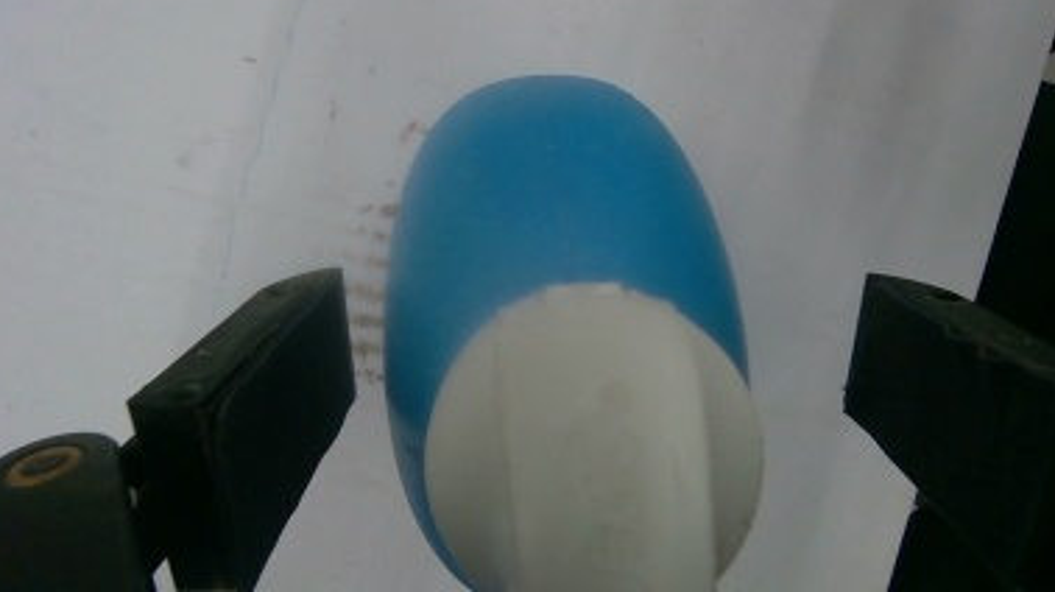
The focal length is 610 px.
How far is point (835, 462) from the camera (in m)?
0.252
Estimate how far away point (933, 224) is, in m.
0.250
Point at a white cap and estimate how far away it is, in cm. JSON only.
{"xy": [595, 439], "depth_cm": 5.2}
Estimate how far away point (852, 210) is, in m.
0.249
